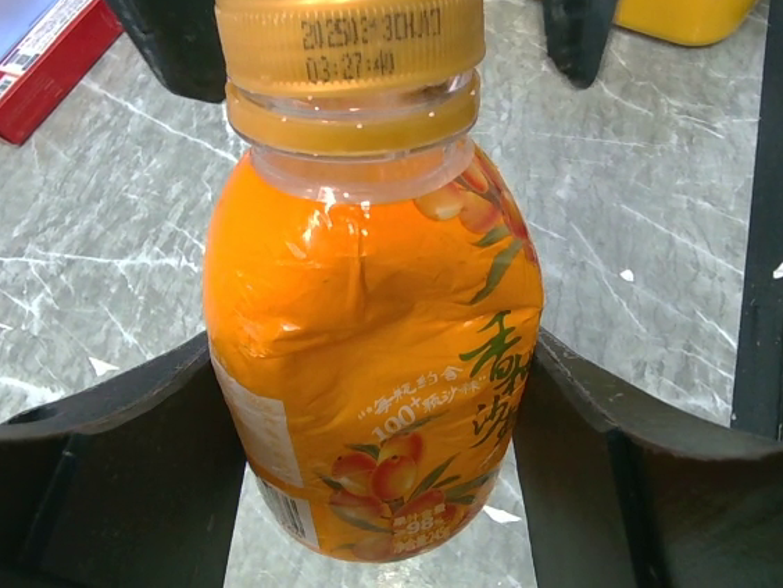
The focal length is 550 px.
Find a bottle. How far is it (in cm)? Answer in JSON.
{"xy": [375, 292], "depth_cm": 8.4}
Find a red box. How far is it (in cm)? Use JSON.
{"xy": [70, 38], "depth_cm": 55.0}
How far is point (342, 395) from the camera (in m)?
0.093
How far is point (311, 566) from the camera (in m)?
0.315
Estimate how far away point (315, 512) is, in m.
0.111
